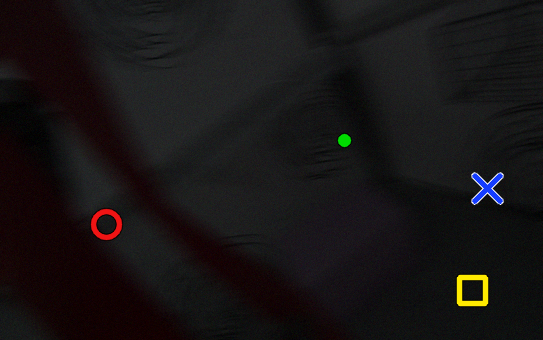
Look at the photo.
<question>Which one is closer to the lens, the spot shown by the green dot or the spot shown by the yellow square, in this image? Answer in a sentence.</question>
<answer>Measured from the camera, the closer of the spot shown by the green dot and the spot shown by the yellow square is the spot shown by the yellow square.</answer>
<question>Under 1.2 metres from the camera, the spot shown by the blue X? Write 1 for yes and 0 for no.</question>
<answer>1</answer>
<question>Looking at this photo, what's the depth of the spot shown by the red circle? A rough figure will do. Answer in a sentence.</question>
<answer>The distance from the camera to the spot shown by the red circle comes out to 0.59 metres.</answer>
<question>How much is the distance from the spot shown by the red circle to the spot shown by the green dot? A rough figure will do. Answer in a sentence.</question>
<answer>The distance of the spot shown by the red circle from the spot shown by the green dot is about 0.61 metres.</answer>
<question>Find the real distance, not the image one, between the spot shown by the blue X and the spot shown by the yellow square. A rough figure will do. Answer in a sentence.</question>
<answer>The 3D distance between the spot shown by the blue X and the spot shown by the yellow square comes to 0.24 metres.</answer>
